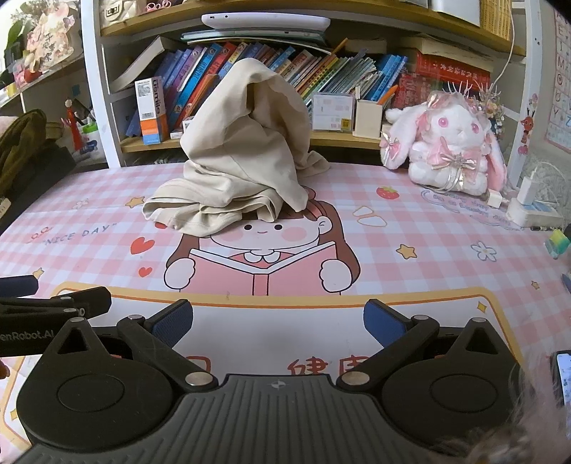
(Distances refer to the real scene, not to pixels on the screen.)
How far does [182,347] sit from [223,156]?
21.8 cm

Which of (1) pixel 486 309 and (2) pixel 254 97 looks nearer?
(1) pixel 486 309

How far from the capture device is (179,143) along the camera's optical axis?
0.500 metres

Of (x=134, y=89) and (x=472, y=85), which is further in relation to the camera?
(x=134, y=89)

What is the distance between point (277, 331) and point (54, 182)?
677mm

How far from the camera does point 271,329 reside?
21.1cm

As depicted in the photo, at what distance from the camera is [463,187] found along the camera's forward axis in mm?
363

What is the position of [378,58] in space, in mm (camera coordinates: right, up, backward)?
(228, 402, -464)

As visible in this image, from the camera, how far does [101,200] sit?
15.91 inches

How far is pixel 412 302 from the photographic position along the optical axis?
22.8 centimetres

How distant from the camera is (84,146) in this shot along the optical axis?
550mm

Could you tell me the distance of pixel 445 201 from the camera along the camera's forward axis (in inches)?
14.64

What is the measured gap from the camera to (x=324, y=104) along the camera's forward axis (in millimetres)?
473

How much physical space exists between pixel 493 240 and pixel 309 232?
276mm

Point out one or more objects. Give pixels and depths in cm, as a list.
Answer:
- beige garment (236, 154): 31.2 cm

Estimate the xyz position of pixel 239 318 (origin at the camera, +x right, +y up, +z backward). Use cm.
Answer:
(-3.1, -6.7, -22.1)

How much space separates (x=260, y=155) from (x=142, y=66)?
1.254 feet

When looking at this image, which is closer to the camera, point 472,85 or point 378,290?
point 378,290
